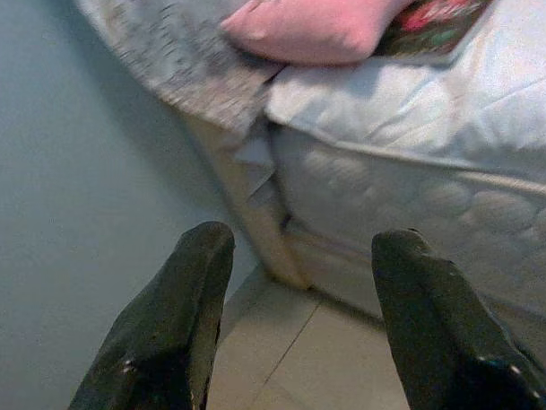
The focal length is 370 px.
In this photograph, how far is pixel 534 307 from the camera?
0.498 meters

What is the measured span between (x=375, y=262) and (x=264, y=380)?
33.75 inches

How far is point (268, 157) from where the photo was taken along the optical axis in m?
0.661

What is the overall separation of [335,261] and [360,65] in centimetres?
41.0

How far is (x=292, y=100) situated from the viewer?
1.905 ft

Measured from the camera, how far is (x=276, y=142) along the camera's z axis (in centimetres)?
62.8

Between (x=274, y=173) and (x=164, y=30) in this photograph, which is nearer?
(x=164, y=30)

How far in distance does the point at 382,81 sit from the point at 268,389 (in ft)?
2.321

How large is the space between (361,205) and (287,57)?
258 millimetres

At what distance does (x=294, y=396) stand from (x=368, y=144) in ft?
1.980

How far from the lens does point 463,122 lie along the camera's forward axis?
0.425 meters

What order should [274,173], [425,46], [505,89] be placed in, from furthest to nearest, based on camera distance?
[274,173]
[425,46]
[505,89]

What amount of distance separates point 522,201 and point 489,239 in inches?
3.07

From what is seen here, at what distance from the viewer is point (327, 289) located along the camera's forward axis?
910 mm

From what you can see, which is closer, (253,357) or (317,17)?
(317,17)

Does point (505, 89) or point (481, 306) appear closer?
point (481, 306)

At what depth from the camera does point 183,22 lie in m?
0.587

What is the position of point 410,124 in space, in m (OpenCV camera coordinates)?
(0.176, -0.104, 0.467)

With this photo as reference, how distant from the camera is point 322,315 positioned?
913mm

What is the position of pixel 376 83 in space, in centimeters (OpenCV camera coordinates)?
(14.5, -17.0, 51.1)

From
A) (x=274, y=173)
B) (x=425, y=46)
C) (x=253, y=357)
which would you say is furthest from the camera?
(x=253, y=357)

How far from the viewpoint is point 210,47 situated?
0.618 meters

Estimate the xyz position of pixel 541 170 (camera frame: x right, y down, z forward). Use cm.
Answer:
(28.6, -3.6, 38.6)
